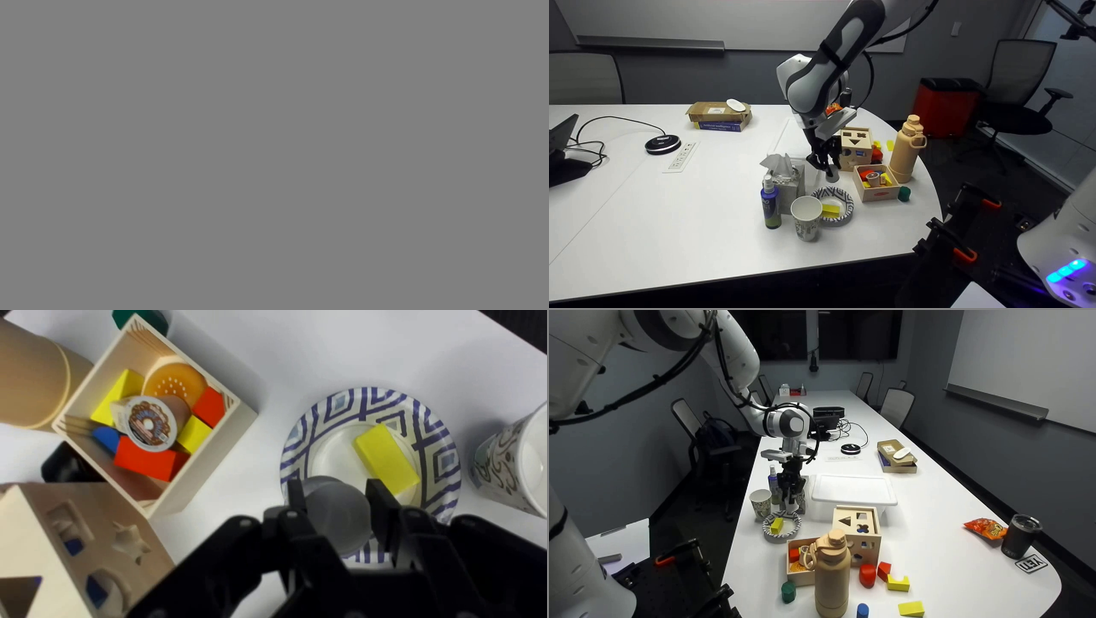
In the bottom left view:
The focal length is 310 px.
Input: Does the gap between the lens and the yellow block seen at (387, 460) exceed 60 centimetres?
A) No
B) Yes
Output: A) No
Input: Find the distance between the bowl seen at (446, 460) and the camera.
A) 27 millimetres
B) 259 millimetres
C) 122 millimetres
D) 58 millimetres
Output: B) 259 millimetres
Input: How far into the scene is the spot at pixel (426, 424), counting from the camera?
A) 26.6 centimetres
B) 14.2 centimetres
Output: A) 26.6 centimetres
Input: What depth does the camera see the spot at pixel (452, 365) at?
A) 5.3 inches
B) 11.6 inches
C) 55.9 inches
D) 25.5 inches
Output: B) 11.6 inches
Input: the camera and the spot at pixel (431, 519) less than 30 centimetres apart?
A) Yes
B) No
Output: A) Yes
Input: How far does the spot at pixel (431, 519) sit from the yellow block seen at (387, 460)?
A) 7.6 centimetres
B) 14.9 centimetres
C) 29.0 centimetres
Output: B) 14.9 centimetres
